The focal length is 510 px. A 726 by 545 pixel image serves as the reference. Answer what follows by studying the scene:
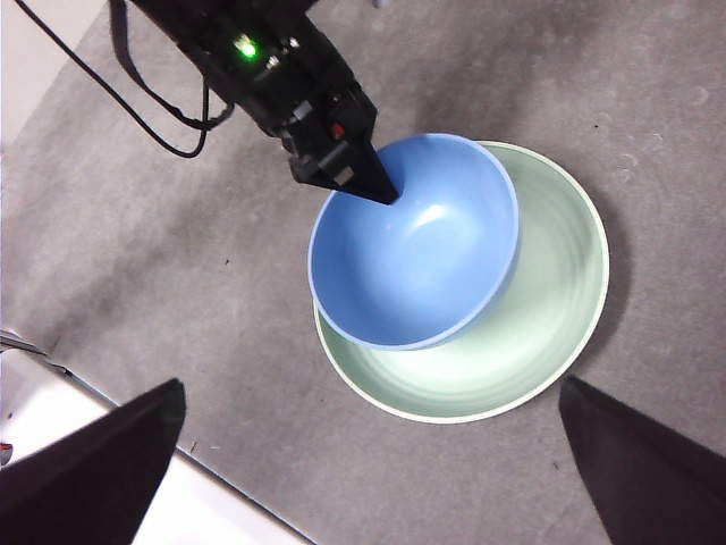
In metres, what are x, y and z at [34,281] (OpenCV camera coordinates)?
(-0.373, 0.011, 0.569)

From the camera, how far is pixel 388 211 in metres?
0.359

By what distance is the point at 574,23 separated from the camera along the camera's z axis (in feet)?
1.324

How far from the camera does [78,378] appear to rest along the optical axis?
0.484 meters

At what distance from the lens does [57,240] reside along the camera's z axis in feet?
1.906

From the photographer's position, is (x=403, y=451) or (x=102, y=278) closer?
(x=403, y=451)

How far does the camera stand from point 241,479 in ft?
1.216

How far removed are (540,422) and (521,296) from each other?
0.080m

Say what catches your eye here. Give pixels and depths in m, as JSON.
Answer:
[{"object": "plate", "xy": [545, 329], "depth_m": 0.317}, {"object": "bowl", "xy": [413, 245], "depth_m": 0.358}]

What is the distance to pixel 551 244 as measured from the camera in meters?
0.342

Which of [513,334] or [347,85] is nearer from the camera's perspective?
[347,85]

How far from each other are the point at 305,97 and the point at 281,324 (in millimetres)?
195

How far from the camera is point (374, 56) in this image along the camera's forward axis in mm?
482

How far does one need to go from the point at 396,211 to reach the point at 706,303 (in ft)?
0.640

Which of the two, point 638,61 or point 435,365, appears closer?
point 435,365

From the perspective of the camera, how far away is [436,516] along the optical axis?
0.308 meters

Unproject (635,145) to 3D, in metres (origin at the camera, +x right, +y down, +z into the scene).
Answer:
(0.177, -0.084, 0.345)

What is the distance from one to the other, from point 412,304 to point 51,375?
0.379 m
